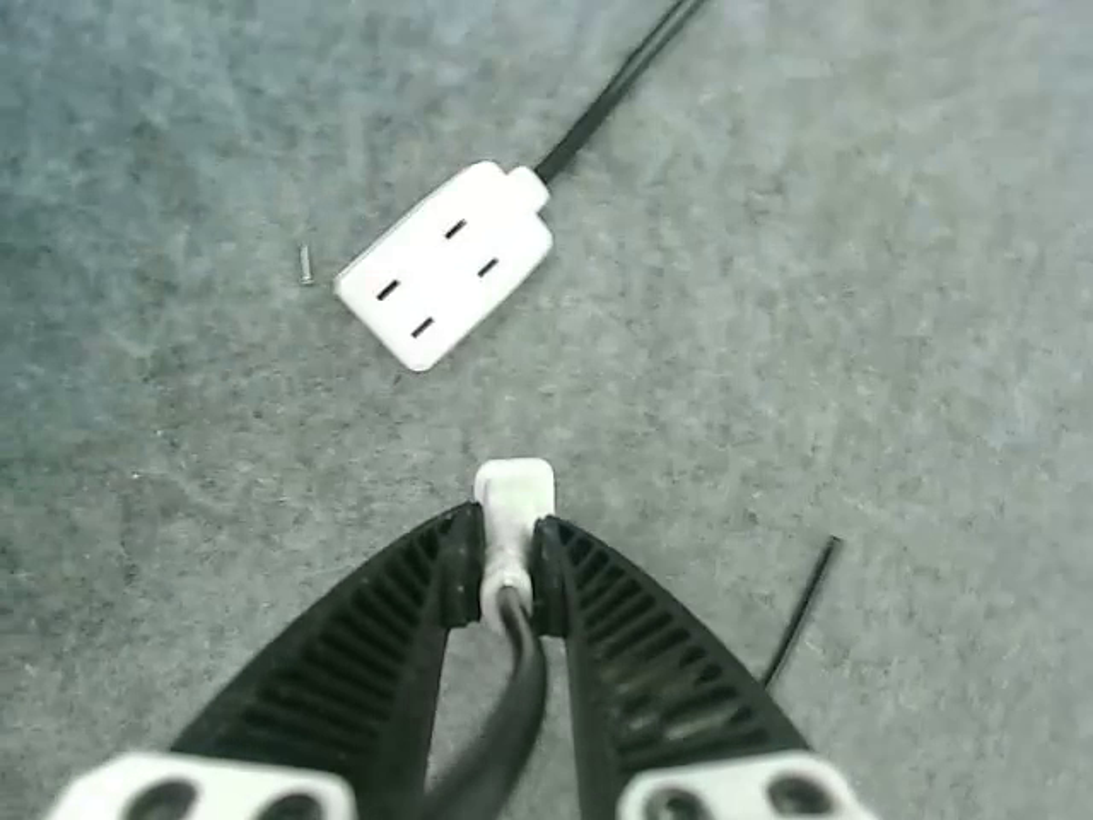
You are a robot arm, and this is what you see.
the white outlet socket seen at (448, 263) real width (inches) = 1.2
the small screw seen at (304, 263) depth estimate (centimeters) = 19.4
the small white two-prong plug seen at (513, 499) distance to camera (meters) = 0.147
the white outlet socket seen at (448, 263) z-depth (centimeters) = 18.6
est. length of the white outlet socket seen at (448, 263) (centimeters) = 5.9
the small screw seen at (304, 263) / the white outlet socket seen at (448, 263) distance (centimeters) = 3.8
